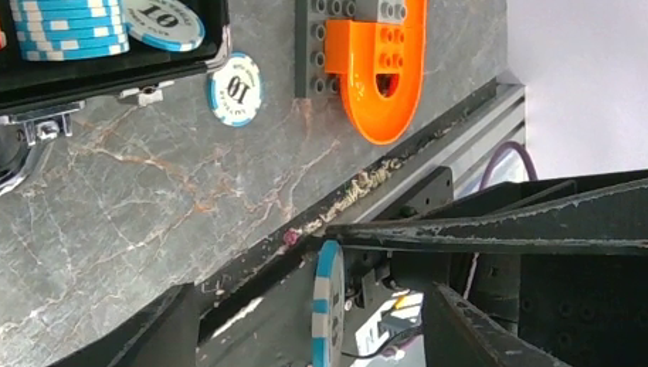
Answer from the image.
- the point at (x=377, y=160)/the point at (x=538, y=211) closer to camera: The point at (x=538, y=211)
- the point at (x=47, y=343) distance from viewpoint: 27.0 cm
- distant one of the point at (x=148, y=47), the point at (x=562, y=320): The point at (x=148, y=47)
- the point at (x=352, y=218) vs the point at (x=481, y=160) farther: The point at (x=481, y=160)
